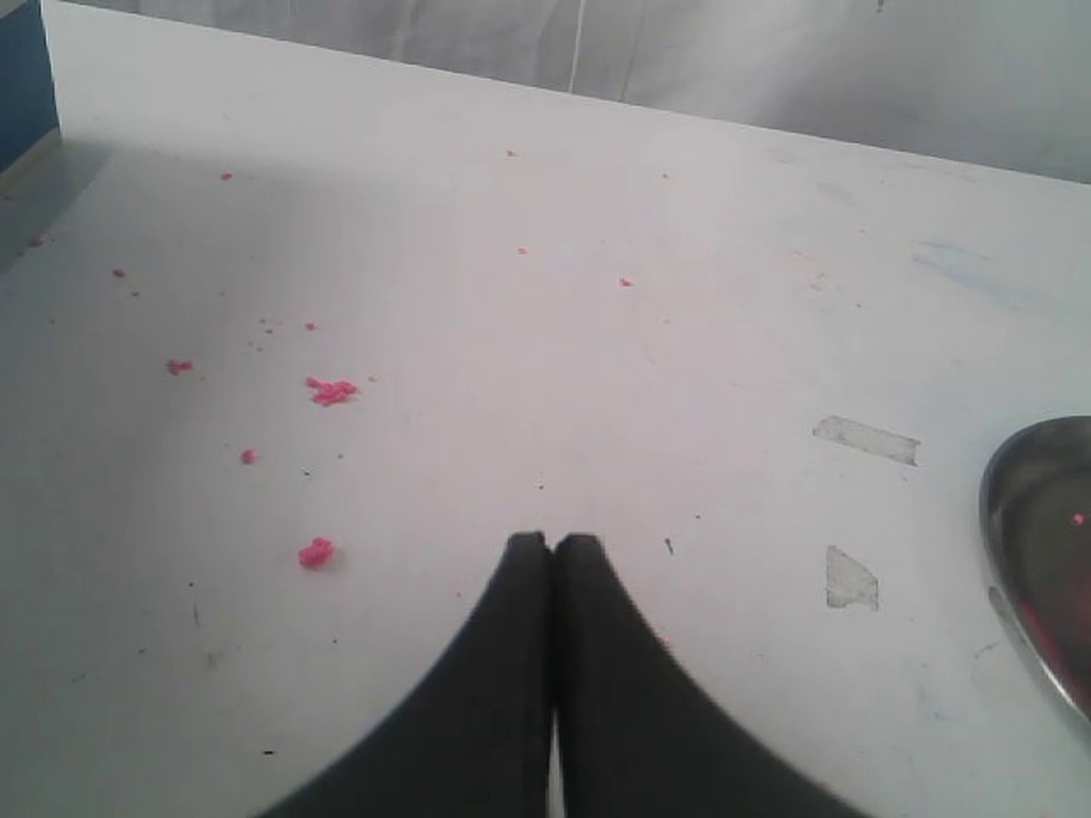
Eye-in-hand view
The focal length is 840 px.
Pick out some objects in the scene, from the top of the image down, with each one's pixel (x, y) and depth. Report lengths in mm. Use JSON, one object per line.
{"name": "pink crumb", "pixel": [326, 394], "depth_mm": 360}
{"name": "metal bowl", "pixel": [1035, 493], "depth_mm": 391}
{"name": "pink crumb", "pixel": [316, 554], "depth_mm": 296}

